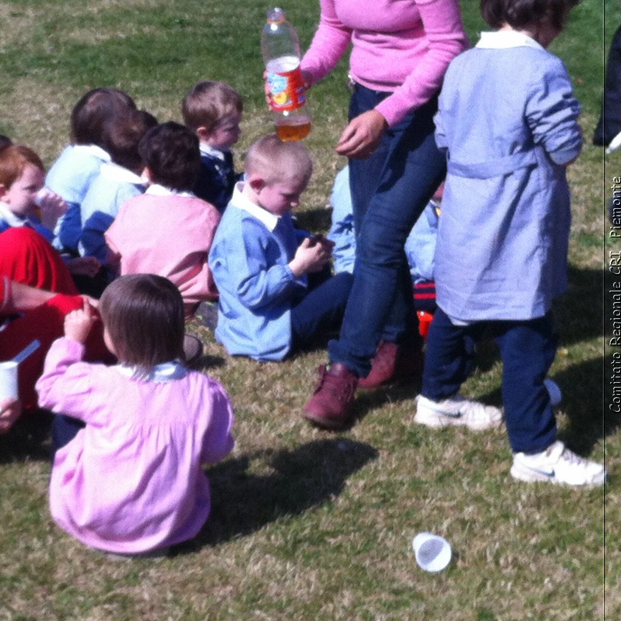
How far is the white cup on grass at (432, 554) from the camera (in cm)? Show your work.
Endpoints: (429, 532), (429, 572)
Actual size: about 13.8 cm
Size in the image = 572 - 532 = 40 px
Focal length: about 1110 px
Distance = focal length * actual size / size in the image = 1110 * 13.8 / 40 = 382.9 cm
